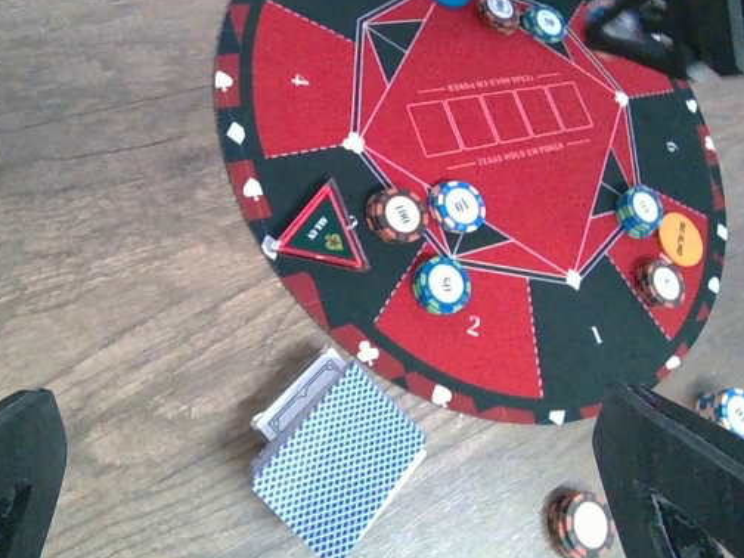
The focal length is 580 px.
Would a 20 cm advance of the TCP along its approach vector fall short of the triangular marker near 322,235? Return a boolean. True
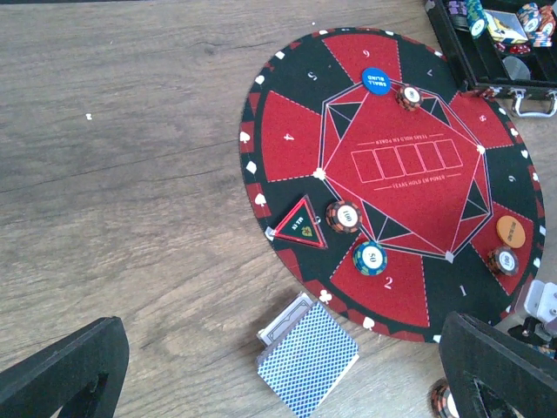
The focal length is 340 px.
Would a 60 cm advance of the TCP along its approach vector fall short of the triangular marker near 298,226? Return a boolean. False
